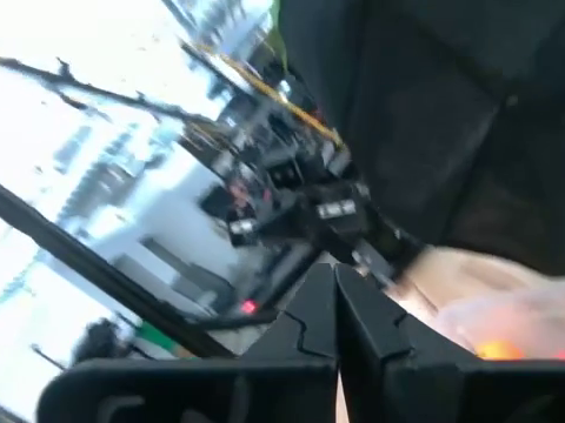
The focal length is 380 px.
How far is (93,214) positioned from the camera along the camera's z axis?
3883mm

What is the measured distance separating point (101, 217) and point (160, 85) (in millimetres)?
1479

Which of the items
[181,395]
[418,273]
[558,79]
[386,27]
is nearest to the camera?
[181,395]

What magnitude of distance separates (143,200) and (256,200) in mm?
3737

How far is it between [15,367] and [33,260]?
42.22 inches

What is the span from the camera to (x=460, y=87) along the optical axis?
26.4 centimetres

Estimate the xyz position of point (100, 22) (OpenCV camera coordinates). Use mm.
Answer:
(-1233, -1285, 2654)

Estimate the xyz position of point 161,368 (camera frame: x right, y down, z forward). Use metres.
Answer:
(-0.011, 0.014, 0.035)

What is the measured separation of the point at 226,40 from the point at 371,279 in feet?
11.520

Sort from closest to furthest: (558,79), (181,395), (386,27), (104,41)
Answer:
(181,395) < (558,79) < (386,27) < (104,41)

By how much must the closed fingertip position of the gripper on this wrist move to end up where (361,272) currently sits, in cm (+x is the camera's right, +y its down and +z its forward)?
(14.6, 10.5, 66.3)

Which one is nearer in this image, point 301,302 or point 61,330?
point 301,302

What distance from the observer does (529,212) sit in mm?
292

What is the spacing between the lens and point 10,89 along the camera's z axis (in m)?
2.711

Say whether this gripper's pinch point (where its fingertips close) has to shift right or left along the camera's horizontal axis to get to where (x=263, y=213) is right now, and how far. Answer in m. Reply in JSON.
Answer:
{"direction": "left", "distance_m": 0.040}

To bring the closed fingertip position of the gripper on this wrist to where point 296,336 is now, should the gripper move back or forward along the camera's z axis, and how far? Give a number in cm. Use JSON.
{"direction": "back", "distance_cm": 4.4}

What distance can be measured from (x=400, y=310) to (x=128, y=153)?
13.646 feet

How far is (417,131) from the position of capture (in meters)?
0.312

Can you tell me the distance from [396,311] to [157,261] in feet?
13.739

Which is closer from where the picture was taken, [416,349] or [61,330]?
[416,349]

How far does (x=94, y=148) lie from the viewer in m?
3.771

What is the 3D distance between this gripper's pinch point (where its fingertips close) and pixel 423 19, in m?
0.227

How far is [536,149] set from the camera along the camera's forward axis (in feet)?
0.822

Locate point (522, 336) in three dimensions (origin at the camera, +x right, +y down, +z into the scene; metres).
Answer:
(0.208, 0.109, 0.318)

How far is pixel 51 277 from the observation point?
13.060 feet

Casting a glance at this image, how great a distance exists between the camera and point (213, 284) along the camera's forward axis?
4.061m
